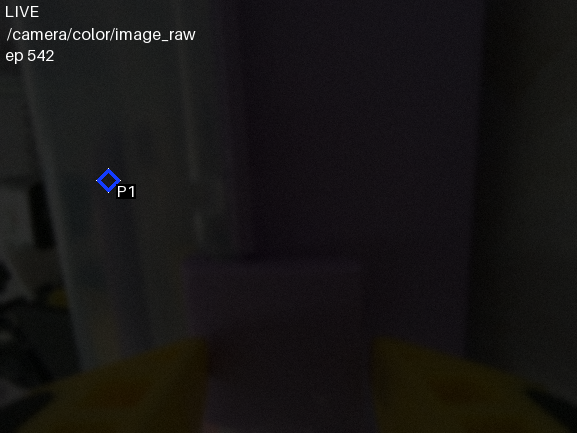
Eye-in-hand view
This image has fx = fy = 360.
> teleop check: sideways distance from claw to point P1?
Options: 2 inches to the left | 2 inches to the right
2 inches to the left
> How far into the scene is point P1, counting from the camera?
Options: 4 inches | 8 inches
4 inches
